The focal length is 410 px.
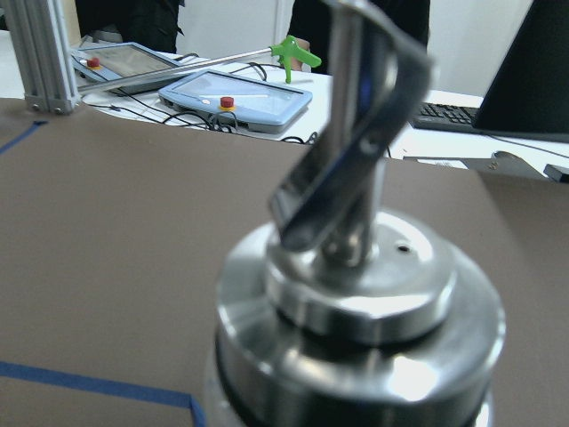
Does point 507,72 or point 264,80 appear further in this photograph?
point 264,80

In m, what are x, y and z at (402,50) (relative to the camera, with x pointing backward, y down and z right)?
(-0.111, -0.044, 0.032)

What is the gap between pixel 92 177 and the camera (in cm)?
47.1

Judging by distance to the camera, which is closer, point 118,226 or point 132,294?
point 132,294

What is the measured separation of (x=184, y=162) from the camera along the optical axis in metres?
0.522

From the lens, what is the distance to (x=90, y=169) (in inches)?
19.05

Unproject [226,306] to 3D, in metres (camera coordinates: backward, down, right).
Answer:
(-0.139, 0.032, -0.020)

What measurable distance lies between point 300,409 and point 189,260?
0.275 meters

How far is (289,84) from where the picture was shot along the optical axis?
43.47 inches

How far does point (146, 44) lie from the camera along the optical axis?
1.312 m

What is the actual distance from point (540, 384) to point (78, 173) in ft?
1.629

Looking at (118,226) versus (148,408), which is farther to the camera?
(118,226)

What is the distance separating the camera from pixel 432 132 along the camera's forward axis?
37.06 inches

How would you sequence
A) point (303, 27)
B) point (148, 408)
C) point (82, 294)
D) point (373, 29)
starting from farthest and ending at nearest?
point (303, 27) > point (82, 294) > point (148, 408) > point (373, 29)

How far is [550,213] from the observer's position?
0.521 m

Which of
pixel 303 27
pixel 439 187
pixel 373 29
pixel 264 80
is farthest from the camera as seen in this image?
pixel 303 27

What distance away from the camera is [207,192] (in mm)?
473

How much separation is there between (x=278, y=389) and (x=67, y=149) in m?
0.494

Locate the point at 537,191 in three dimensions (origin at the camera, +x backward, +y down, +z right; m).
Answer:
(-0.563, -0.028, 0.345)

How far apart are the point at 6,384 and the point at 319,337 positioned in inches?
9.78

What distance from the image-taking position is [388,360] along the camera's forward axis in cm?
12.2

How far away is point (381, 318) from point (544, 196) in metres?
0.543

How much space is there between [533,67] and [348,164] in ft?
1.899
